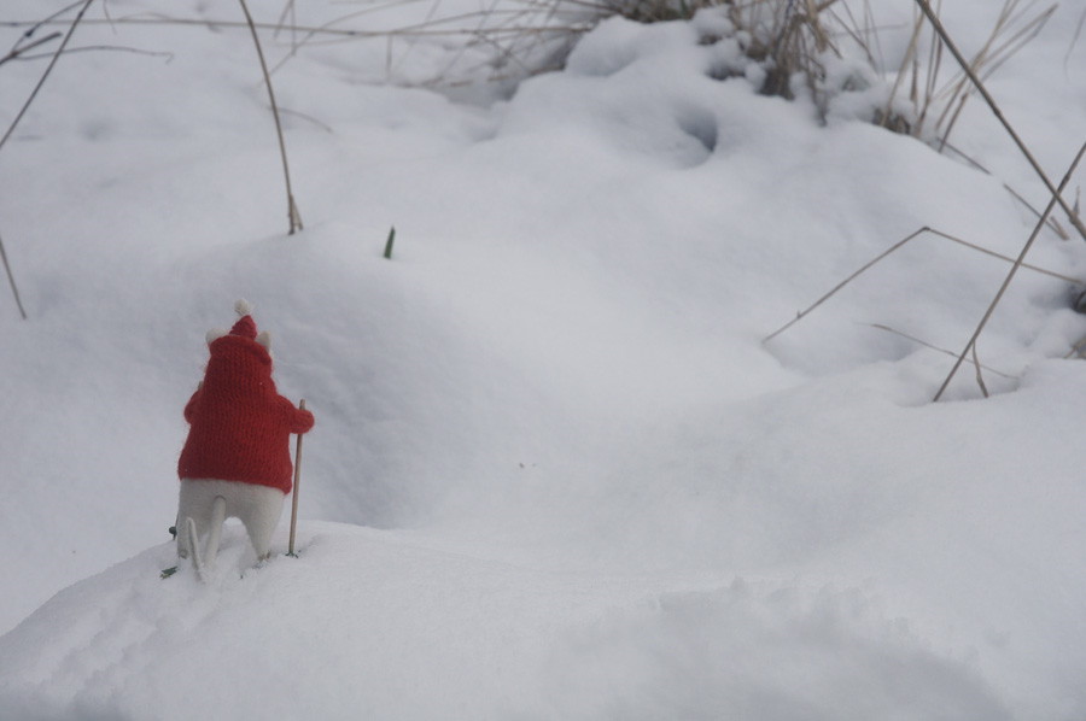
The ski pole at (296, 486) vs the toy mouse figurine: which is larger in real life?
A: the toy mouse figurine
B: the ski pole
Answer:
A
